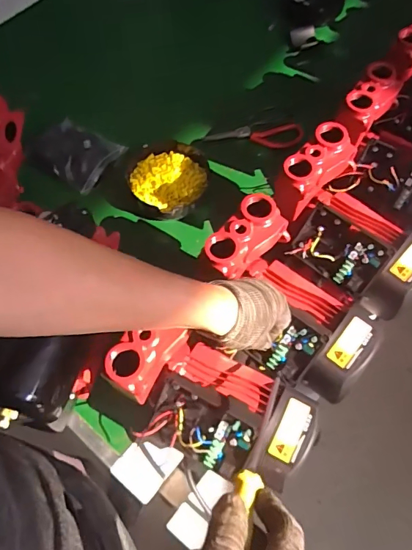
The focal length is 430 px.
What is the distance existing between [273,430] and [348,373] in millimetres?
114

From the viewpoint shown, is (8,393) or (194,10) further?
(194,10)

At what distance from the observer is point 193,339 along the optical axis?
1.819ft

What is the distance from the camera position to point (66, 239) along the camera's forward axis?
331 mm

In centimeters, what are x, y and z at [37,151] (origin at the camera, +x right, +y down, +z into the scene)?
(-31.4, -23.0, 81.1)

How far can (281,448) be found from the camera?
1.584 feet

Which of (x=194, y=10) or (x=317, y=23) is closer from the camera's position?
(x=317, y=23)

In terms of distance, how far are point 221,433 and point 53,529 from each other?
0.22 metres

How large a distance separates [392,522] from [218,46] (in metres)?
1.50

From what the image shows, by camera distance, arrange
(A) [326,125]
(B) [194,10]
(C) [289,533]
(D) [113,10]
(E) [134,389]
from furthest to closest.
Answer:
(B) [194,10] → (D) [113,10] → (A) [326,125] → (E) [134,389] → (C) [289,533]

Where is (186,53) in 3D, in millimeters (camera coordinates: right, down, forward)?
(-62, -707, 1391)

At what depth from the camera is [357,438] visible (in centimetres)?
125.4

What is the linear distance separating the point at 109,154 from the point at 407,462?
3.698 ft

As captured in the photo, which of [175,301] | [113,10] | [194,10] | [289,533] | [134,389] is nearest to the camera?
[289,533]

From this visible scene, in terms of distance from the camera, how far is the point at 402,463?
121.1cm

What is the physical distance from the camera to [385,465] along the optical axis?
4.007 ft

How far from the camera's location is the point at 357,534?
46.57 inches

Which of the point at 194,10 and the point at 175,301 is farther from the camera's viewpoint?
the point at 194,10

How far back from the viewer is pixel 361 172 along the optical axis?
0.67 meters

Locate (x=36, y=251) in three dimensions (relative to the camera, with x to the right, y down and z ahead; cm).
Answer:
(-12.1, -1.7, 31.0)

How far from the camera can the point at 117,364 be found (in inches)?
18.27

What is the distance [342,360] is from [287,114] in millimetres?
525

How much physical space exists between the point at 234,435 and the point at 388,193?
0.43 m
